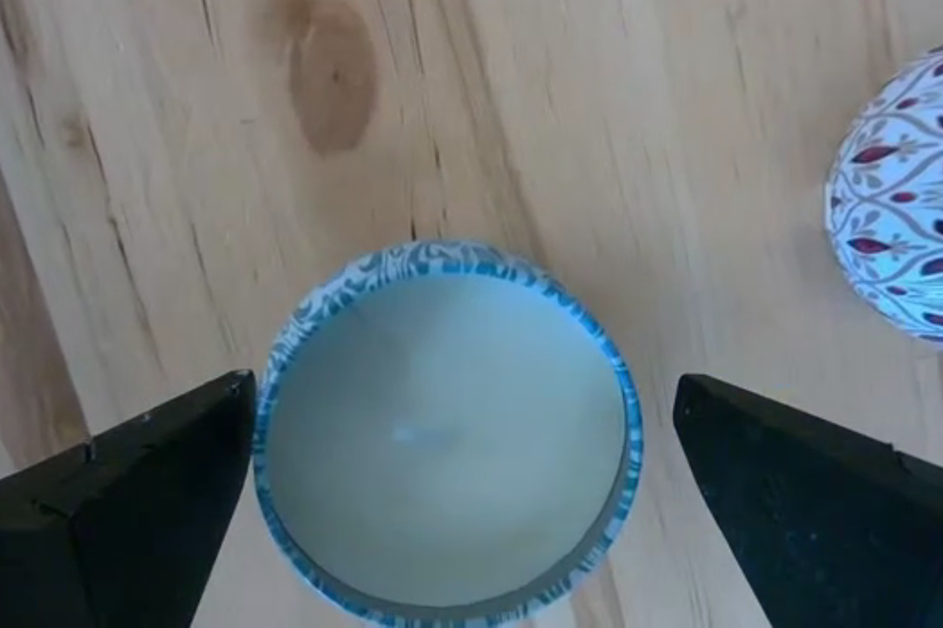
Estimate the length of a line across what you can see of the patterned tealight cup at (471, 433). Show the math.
Physical size: about 6.1 cm
Opposite edges: (254, 433), (641, 433)
Size in pixels = 641 - 254 = 387 px
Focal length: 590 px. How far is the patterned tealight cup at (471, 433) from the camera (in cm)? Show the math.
Distance = focal length * physical size / size in pixels = 590 * 6.1 / 387 = 9.3 cm
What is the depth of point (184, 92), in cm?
11.2
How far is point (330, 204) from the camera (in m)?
0.12
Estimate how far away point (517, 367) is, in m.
0.10
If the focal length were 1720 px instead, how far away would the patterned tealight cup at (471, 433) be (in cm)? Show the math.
Distance = focal length * physical size / size in pixels = 1720 * 6.1 / 387 = 27.1 cm
